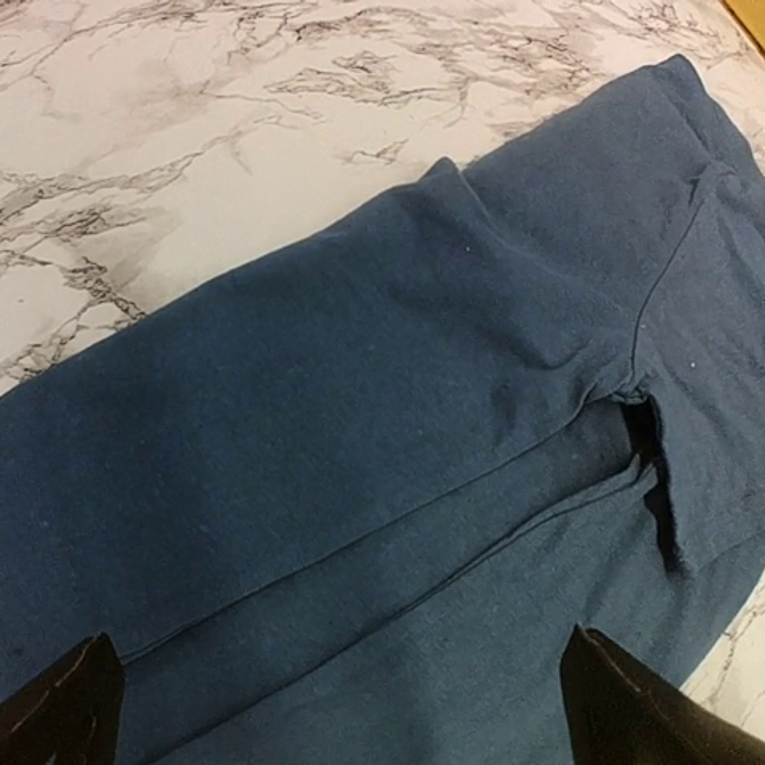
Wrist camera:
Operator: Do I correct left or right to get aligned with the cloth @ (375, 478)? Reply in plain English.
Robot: The lateral correction needed for the cloth @ (375, 478) is to the right.
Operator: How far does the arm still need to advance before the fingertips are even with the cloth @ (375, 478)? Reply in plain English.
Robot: The fingertips would draw even with the cloth @ (375, 478) after a forward move of 9.8 cm.
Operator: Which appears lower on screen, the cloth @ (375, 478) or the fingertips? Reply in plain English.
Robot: The fingertips are lower in the photo.
